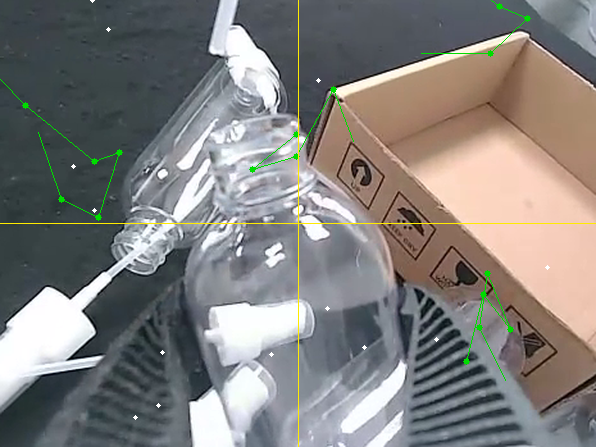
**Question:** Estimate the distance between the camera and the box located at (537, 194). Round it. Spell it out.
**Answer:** Thirty-three centimetres

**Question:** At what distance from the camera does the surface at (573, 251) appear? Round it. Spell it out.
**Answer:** Thirty-one centimetres

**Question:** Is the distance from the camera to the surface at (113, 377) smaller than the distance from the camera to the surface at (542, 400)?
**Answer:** Yes

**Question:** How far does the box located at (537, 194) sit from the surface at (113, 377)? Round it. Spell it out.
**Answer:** Twenty-nine centimetres

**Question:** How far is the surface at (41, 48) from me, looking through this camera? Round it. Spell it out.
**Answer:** Thirty-one centimetres

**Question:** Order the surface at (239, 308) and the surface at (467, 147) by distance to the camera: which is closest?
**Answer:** The surface at (239, 308)

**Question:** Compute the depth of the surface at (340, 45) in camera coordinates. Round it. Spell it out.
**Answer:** Thirty-eight centimetres

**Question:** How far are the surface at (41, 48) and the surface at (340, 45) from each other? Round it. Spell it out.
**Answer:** Eighteen centimetres

